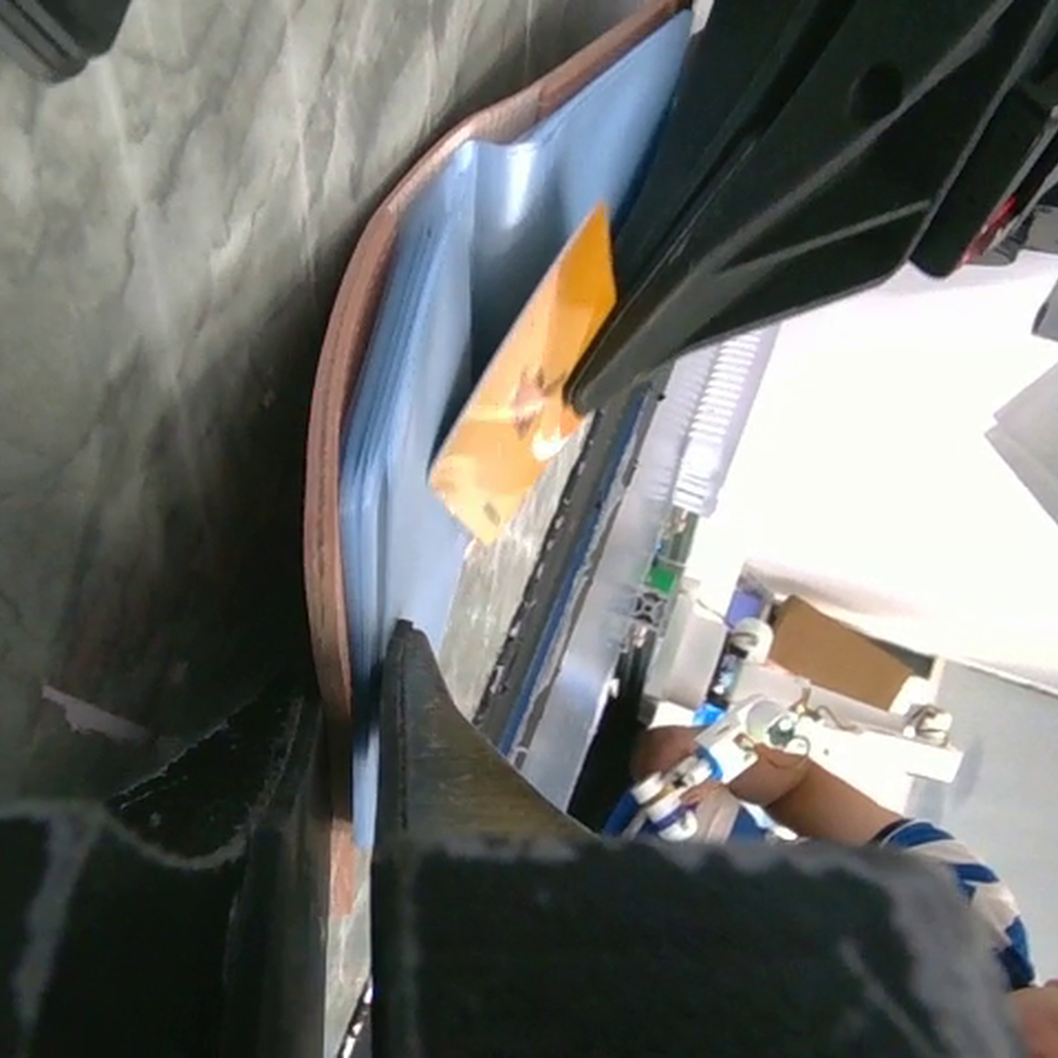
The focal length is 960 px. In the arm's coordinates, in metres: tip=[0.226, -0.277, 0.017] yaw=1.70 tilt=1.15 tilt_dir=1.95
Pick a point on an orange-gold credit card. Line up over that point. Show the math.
Orange-gold credit card: pixel (516, 424)
Where the gripper would land: (311, 627)
Gap right in the picture ≈ 0.060 m
Gap up in the picture ≈ 0.008 m
Picture right, in the arm's axes = (cos(yaw), sin(yaw)) = (cos(1.70), sin(1.70)) = (-0.129, 0.992)
Picture up, in the arm's axes = (-sin(yaw), cos(yaw)) = (-0.992, -0.129)
Move = gap right · picture right + gap up · picture up = 0.060 · (-0.129, 0.992) + 0.008 · (-0.992, -0.129) = (-0.016, 0.058) m
Target = tip + move = (0.226, -0.277) + (-0.016, 0.058) = (0.210, -0.219) m
Length of the move = √((-0.016)² + 0.058²) = 0.060 m
Already lined up (within 0.02 m)? 0.060 ≥ 0.02, so no
